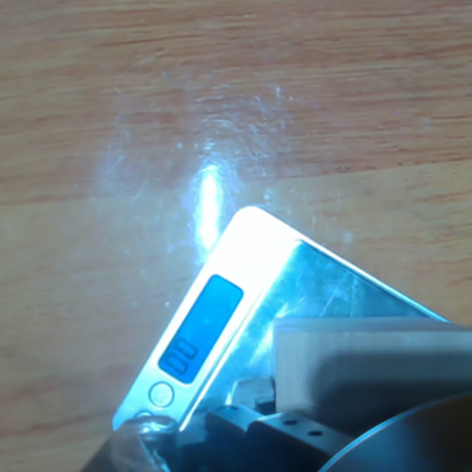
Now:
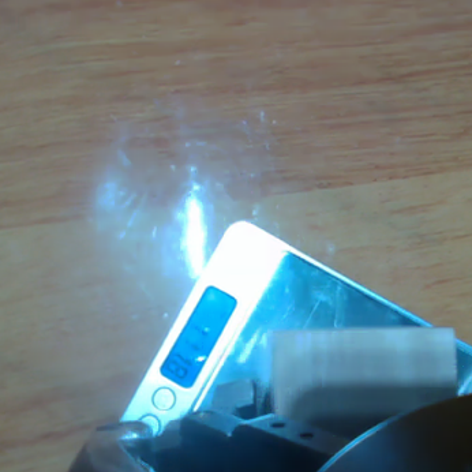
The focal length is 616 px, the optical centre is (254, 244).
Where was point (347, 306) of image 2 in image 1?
[364, 302]
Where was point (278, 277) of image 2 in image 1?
[290, 268]
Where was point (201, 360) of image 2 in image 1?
[202, 355]
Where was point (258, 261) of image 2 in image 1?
[268, 249]
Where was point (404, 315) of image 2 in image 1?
[427, 314]
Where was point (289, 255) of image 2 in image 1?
[303, 245]
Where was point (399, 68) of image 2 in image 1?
[430, 42]
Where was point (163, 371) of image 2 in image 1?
[161, 365]
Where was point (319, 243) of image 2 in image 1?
[336, 232]
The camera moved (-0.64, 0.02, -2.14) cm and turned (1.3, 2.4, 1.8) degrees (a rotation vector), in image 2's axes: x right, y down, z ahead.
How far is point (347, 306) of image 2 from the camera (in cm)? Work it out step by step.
Match in image 1: (364, 302)
Lens distortion: small
Corrected for the turn = (364, 302) rotated by (-1.3, -2.4, -1.8) degrees = (340, 313)
Parallax in x = 340 - 347 = -7 px, too small to triangulate
Depth by eye ≈ 26.1 cm
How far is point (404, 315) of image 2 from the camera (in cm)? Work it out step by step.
Match in image 1: (427, 314)
Lens distortion: small
Corrected for the turn = (427, 314) rotated by (-1.3, -2.4, -1.8) degrees = (402, 322)
Parallax in y = 322 - 315 = 7 px, too small to triangulate
Depth by eye ≈ 26.1 cm
